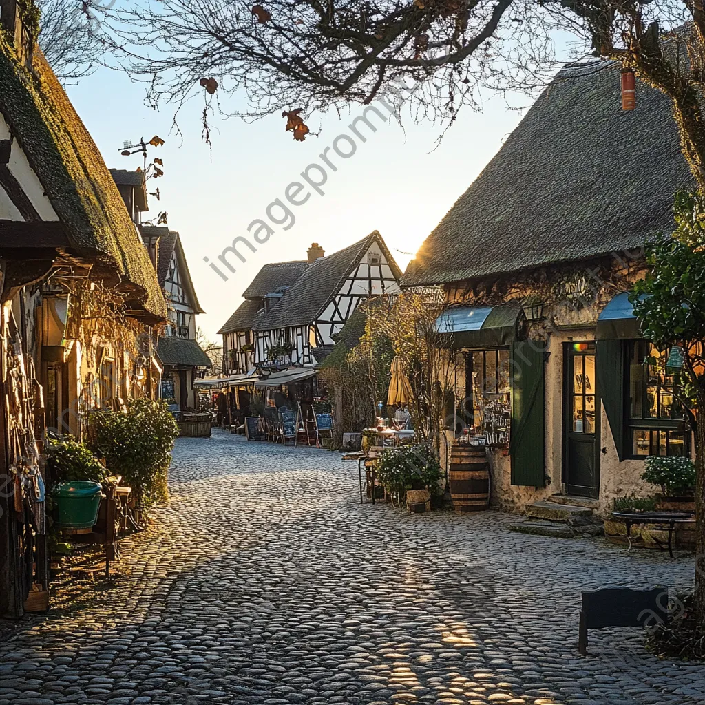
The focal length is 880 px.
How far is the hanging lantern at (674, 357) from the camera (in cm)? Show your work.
Edge pixels: (674, 346), (674, 371)
Real span ≈ 24.9 cm
Apparent span = 371 - 346 = 25 px
Distance = focal length · real span / apparent span = 880 · 24.9 / 25 = 876.5 cm
